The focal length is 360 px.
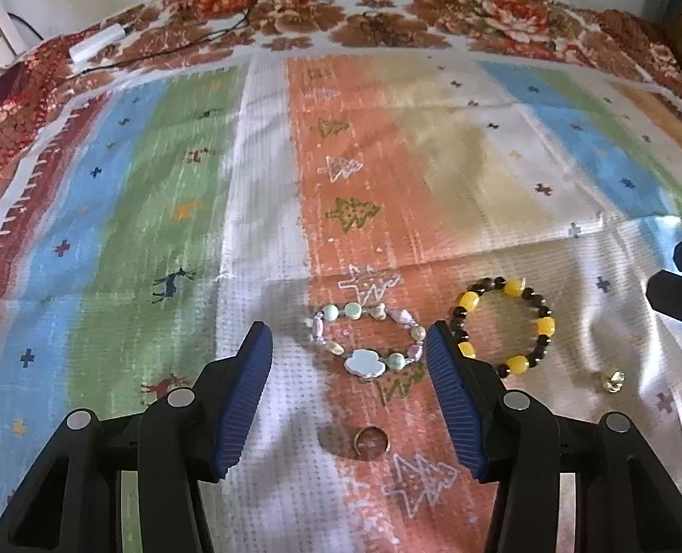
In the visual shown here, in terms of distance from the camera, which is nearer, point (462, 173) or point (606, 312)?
point (606, 312)

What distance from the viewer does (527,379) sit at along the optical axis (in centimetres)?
20.7

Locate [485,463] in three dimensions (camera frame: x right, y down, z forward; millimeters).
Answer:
(30, 40, 65)

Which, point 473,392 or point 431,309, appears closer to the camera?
point 473,392

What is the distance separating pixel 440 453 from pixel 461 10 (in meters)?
0.852

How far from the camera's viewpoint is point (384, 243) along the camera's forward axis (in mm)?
274

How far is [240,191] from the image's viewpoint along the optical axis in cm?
30.9

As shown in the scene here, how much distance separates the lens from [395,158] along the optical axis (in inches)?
13.26

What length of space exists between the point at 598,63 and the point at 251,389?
3.220 feet

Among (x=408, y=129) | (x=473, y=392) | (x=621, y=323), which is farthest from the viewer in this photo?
(x=408, y=129)

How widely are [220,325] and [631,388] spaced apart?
0.966 ft

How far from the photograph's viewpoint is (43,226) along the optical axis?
0.283 metres

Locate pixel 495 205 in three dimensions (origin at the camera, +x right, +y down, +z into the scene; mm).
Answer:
(137, -61, 296)

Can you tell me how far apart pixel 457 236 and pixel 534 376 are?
0.412ft

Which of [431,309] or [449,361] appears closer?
[449,361]

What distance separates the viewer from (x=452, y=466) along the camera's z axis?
0.179 metres

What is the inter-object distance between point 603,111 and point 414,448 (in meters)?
0.600

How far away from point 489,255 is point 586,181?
18.2cm

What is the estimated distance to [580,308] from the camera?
0.768 feet

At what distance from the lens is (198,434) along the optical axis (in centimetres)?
7.1

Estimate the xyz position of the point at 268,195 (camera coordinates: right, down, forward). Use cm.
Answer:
(-6.3, -7.0, 30.5)

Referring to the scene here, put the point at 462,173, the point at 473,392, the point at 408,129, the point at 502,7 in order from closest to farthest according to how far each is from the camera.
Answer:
1. the point at 473,392
2. the point at 462,173
3. the point at 408,129
4. the point at 502,7

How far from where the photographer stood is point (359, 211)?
0.294 meters
